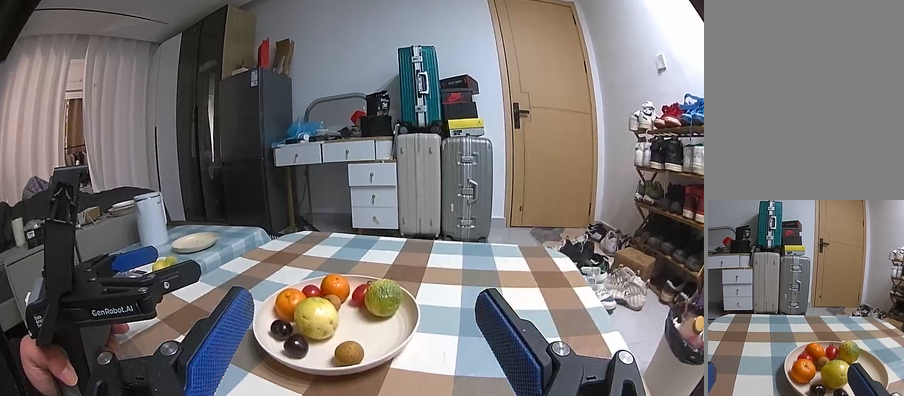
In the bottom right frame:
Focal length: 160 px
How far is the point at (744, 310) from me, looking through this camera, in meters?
Roughly 1.786 meters from the viewpoint.
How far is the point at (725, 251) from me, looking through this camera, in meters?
Roughly 1.749 meters from the viewpoint.
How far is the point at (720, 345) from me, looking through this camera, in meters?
Roughly 0.332 meters from the viewpoint.
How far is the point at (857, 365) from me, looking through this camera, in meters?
Roughly 0.102 meters from the viewpoint.
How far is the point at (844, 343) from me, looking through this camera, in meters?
Roughly 0.318 meters from the viewpoint.
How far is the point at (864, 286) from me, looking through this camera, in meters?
Roughly 2.804 meters from the viewpoint.
